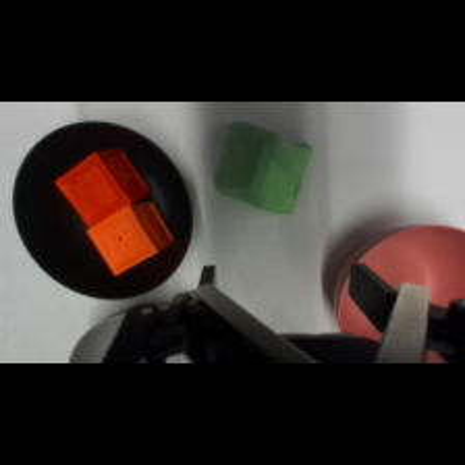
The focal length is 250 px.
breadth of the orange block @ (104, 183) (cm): 7
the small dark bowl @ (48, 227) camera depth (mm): 266
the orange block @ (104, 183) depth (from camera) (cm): 24
